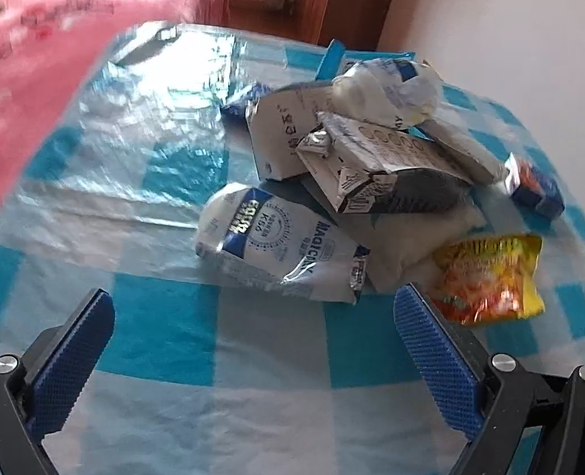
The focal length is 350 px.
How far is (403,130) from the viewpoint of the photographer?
23.6 cm

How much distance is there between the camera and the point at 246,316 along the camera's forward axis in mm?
172

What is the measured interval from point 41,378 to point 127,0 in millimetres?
969

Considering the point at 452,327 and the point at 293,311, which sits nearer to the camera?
the point at 452,327

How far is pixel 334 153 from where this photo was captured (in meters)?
0.184

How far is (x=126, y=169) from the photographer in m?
0.207

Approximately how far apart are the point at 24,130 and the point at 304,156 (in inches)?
15.39

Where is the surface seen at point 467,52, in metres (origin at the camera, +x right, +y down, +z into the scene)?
(0.565, -0.545, 0.875)

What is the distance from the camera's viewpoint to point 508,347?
0.648ft

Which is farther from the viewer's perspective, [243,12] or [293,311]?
[243,12]

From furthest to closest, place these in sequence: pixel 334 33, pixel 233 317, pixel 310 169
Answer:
pixel 334 33
pixel 310 169
pixel 233 317

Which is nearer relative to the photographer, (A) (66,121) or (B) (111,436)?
(B) (111,436)

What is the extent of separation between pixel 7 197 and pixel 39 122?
274 millimetres

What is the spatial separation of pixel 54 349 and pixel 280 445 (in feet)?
0.352

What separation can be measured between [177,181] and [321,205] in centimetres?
9.4

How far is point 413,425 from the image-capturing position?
0.508 ft

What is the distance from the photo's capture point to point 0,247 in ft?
0.478

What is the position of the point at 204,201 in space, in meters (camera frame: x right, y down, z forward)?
(-0.054, -0.022, 0.209)

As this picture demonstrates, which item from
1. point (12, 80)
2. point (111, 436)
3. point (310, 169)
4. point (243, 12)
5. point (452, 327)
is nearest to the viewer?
point (452, 327)

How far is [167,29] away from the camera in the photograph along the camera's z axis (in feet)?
1.136

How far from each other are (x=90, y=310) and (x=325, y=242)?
0.413 ft

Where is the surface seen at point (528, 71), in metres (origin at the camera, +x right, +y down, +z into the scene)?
(0.607, -0.378, 0.648)

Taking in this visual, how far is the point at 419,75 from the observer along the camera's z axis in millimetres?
229
